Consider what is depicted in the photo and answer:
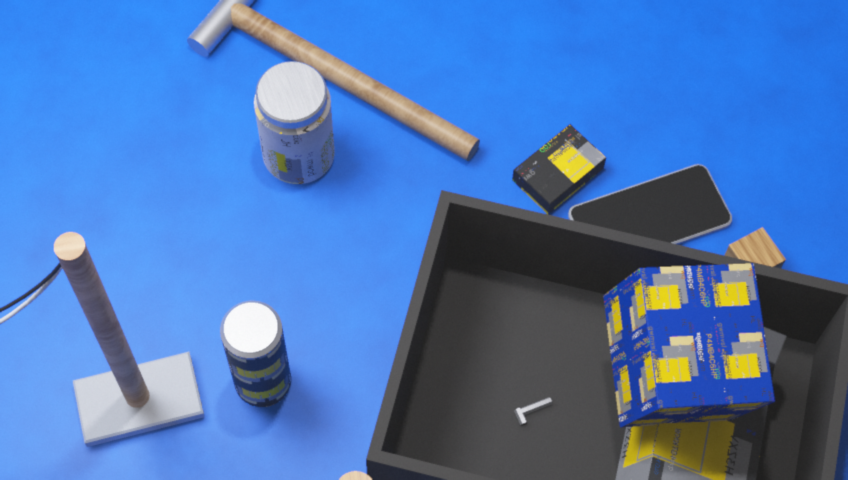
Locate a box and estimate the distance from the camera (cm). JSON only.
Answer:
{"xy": [688, 345], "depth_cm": 124.6}

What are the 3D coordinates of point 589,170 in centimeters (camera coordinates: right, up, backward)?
(16.2, 6.8, -150.1)

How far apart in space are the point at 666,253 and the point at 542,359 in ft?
0.538

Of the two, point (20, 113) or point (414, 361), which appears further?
point (20, 113)

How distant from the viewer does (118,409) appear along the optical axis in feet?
4.587

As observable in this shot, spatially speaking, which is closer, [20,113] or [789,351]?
[789,351]

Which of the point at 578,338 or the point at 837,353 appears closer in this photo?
the point at 837,353

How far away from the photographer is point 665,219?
1497mm

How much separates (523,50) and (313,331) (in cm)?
37.7

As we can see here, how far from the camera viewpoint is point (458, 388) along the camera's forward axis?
1.425 meters

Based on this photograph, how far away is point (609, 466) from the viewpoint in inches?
54.90

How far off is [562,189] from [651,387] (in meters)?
0.307

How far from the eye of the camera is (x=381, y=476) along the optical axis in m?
1.306

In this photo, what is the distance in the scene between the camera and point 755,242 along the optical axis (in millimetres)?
1454

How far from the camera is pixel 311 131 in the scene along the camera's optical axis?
142.6 cm

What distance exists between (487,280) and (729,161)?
0.915 feet

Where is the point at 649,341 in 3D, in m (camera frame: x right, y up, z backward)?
(0.182, -0.082, -1.241)

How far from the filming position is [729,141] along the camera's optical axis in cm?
154.5

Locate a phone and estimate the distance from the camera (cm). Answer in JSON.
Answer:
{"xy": [661, 207], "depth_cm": 150.3}
